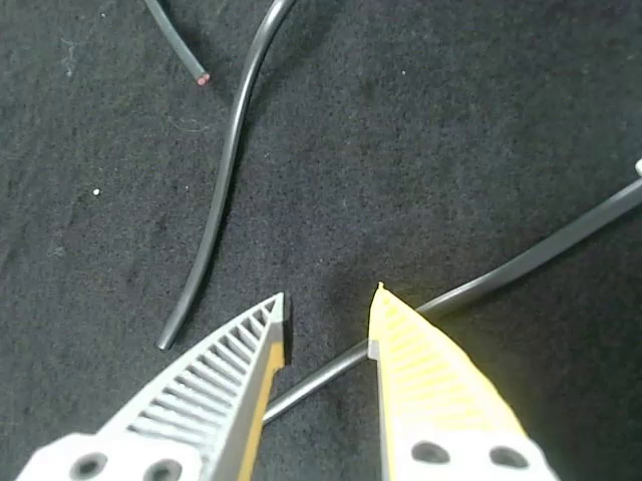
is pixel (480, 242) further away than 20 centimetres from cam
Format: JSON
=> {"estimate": false}
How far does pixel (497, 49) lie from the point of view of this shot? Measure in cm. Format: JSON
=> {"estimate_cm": 12.3}
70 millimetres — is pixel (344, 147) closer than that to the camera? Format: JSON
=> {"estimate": false}
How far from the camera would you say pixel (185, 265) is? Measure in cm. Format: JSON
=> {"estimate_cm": 15.2}
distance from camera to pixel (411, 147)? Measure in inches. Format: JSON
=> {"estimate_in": 5.1}
